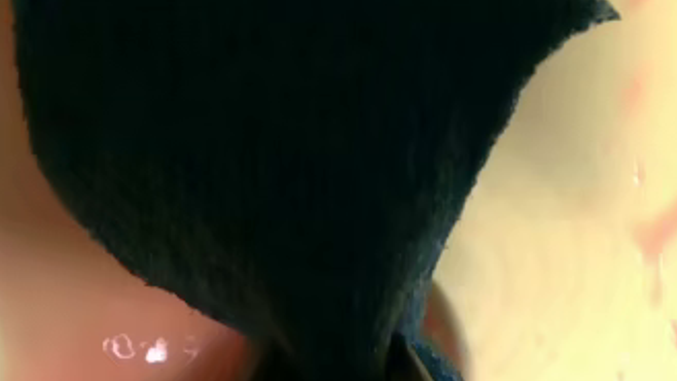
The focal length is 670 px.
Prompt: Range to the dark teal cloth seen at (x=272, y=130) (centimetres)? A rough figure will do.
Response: 7 cm

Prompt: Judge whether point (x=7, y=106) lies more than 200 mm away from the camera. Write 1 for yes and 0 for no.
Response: 0

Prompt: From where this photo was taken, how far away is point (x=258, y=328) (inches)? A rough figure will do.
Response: 3 in

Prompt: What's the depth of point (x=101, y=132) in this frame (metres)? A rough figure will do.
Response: 0.08 m

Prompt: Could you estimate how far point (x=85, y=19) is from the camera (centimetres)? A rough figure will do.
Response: 8 cm

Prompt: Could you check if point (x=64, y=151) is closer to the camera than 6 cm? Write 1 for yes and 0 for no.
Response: 0

